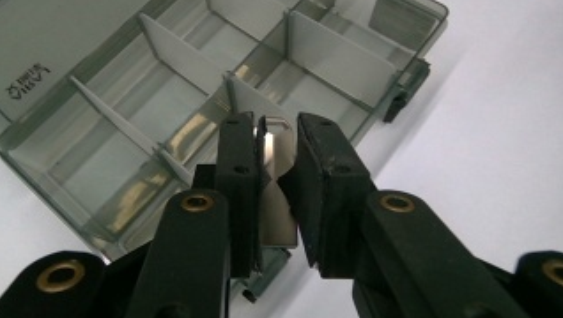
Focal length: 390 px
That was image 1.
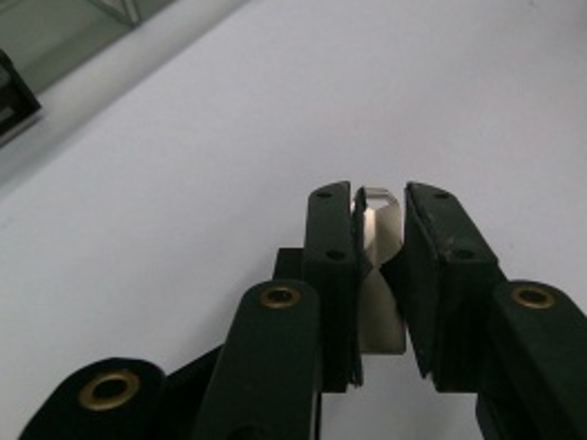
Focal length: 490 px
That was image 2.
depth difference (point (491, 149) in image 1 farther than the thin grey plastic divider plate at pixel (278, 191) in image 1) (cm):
12
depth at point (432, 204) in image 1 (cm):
20
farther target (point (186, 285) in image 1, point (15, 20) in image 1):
point (15, 20) in image 1
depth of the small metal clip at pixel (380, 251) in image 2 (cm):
10
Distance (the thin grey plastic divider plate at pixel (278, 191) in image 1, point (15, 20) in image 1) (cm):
24
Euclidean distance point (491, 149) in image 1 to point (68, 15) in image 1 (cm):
27
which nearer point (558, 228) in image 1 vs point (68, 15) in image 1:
point (558, 228) in image 1
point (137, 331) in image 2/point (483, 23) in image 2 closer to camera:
point (137, 331) in image 2
